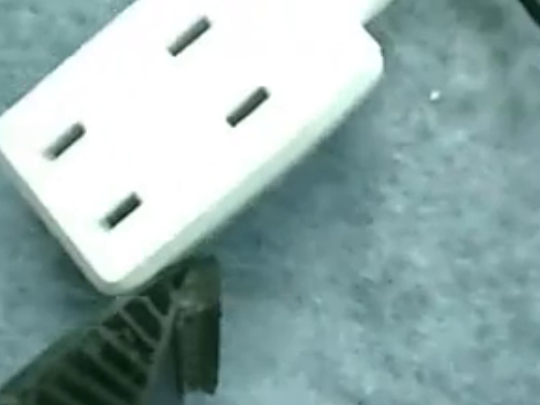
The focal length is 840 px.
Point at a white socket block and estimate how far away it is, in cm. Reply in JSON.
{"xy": [239, 60], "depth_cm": 10.7}
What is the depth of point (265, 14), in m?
0.107
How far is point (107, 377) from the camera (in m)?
0.093
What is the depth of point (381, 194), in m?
0.130
